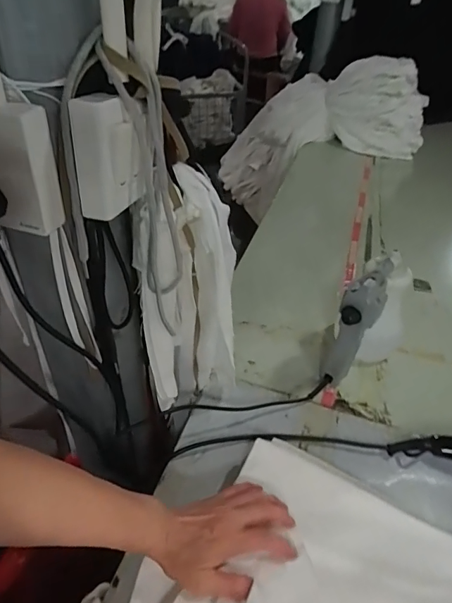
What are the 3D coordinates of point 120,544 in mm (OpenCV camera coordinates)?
(-98, 226, 393)

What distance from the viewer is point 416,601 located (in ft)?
1.38

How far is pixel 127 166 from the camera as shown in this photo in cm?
33.2

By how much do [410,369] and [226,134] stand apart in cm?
234.6

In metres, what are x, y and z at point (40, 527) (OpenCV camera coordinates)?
(-0.156, 0.189, 0.353)

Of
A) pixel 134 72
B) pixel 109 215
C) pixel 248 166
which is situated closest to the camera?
pixel 134 72

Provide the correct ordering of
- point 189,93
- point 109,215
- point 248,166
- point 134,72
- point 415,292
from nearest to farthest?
point 134,72 → point 109,215 → point 415,292 → point 248,166 → point 189,93

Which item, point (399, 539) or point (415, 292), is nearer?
point (399, 539)

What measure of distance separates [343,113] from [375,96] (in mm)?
116

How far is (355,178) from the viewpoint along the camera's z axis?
1266mm

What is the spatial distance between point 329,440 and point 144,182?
1.446 feet

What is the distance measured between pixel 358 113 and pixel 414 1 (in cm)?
52.4

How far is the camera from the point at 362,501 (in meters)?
0.49

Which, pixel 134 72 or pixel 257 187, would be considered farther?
pixel 257 187

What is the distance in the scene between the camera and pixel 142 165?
341mm

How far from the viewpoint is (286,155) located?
5.350ft

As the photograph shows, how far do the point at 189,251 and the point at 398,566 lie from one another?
0.40m

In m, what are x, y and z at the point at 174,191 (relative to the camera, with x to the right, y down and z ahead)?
(-0.048, -0.104, 0.396)

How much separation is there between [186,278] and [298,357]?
0.33 meters

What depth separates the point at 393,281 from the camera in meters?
0.65

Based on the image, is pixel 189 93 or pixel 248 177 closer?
pixel 248 177

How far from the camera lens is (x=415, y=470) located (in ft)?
1.89

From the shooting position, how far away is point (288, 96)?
5.135 ft
